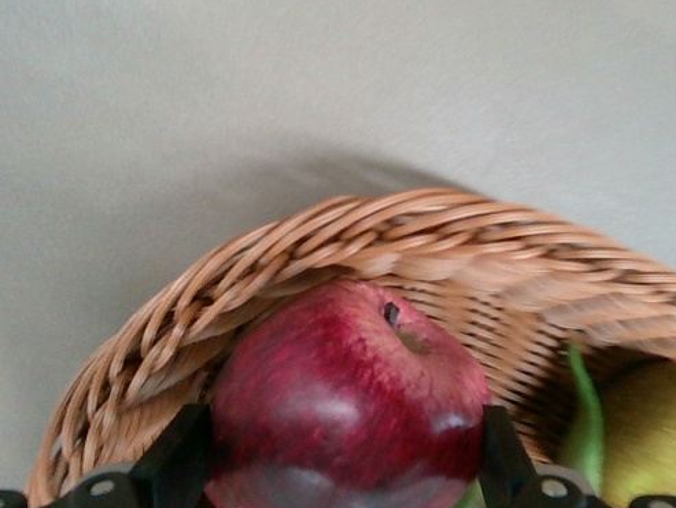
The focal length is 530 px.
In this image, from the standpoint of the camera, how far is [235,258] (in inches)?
5.87

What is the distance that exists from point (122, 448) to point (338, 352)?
89 millimetres

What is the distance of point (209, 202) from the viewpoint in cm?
21.1

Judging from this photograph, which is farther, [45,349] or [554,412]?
[554,412]

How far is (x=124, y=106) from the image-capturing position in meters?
0.20

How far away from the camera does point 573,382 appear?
0.772 ft

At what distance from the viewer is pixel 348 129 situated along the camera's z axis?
0.686ft

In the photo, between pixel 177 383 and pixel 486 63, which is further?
pixel 486 63

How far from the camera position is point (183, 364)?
0.17m

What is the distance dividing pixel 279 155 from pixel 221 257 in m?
0.07

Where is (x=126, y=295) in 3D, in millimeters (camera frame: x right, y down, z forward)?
(-83, 16, 217)

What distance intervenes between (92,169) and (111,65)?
0.127 feet

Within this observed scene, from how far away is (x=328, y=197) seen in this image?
8.48 inches

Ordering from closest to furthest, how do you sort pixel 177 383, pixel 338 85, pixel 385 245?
pixel 385 245
pixel 177 383
pixel 338 85

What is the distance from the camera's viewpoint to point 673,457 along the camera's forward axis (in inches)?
7.85

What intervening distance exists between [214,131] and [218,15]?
0.135ft

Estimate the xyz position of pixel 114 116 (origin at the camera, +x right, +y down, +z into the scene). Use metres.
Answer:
(-0.082, -0.051, 0.199)
